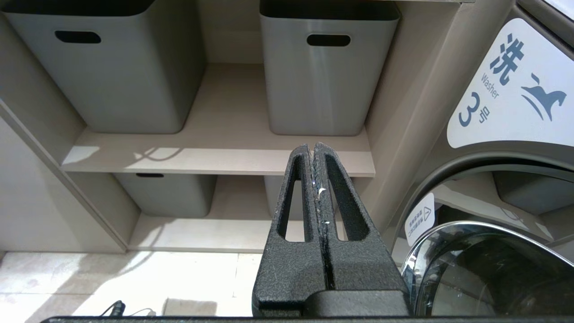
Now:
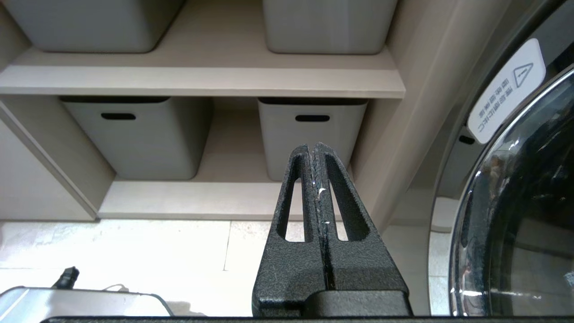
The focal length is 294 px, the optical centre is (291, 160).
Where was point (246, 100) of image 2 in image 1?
hidden
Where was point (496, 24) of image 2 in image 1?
[430, 148]
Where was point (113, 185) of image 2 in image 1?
[139, 222]
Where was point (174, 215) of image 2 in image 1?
[191, 248]
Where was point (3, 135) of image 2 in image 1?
[65, 198]
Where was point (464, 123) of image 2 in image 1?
[403, 222]
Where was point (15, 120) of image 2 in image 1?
[75, 187]
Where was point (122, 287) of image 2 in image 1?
[150, 311]
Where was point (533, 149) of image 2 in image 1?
[435, 256]
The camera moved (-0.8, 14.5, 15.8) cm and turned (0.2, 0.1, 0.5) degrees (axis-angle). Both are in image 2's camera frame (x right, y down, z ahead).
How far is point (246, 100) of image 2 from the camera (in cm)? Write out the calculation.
Same point in image 1: hidden, so can't triangulate
Estimated depth ≈ 104.9 cm
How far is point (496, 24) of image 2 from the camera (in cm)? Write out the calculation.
Same point in image 1: (430, 148)
Lens distortion: small
Without the rotation = (430, 148) rotated by (-0.2, -0.1, -0.5) degrees = (429, 148)
Disparity in y = 148 − 24 = 124 px
Pixels from centre = 148 − 160 = -12 px
Depth = (focal length × move down − pixels from centre × move ahead) / disparity = (294 × 14.5 − (-12) × 15.8) / 124 = (4263 − (-189.6)) / 124 = 4452.6 / 124 = 35.9 cm
